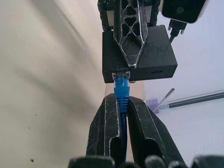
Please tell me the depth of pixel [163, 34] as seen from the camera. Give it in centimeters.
Its depth is about 11.4cm.
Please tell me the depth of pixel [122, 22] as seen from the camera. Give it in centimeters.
Its depth is about 10.7cm.
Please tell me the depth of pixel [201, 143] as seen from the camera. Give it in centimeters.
Its depth is about 61.1cm.
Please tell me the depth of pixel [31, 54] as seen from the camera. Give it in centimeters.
Its depth is about 17.2cm.
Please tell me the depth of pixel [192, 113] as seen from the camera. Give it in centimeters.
Its depth is about 73.8cm.
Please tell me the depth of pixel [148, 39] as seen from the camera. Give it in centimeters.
Its depth is about 11.2cm.
